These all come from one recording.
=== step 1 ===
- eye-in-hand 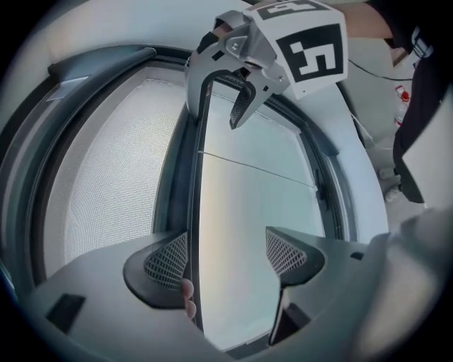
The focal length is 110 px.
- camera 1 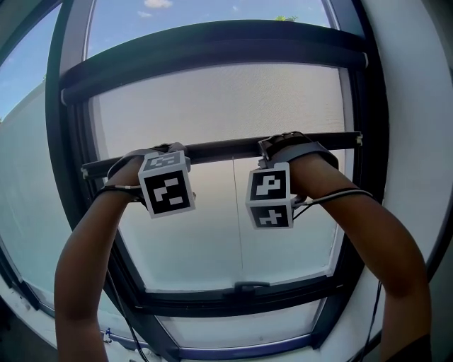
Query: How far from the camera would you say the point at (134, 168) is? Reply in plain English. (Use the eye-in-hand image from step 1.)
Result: Around 0.159 meters.
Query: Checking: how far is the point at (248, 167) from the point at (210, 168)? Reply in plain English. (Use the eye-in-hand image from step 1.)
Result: I get 0.103 meters.
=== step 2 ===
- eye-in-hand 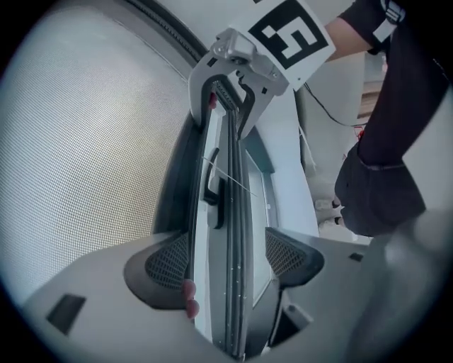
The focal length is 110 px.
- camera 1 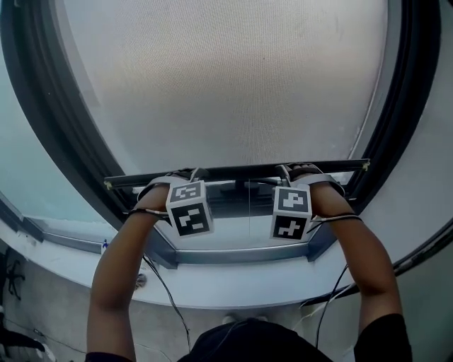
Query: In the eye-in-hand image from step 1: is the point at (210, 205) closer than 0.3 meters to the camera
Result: yes
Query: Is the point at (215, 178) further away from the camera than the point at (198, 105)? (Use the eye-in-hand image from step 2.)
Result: yes
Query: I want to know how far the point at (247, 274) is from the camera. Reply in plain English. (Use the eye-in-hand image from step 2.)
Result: I'd say 0.168 meters.
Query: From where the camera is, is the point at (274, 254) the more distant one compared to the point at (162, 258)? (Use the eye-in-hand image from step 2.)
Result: yes
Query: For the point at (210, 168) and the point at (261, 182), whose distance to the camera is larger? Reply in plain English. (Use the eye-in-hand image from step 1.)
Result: I'd go with the point at (261, 182).
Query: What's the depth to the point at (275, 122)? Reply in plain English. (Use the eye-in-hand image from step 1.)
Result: I'd say 0.469 meters.
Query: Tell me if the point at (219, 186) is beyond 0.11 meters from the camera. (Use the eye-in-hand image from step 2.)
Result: yes
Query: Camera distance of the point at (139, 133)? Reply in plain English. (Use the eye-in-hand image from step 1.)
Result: Depth: 0.183 meters.
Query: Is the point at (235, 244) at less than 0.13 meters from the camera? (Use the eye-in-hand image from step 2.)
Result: no
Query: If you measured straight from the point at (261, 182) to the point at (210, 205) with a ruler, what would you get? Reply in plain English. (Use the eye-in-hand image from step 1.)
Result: That's roughly 0.153 meters.
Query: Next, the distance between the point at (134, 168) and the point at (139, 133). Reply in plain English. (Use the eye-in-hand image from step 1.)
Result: Approximately 0.085 meters.
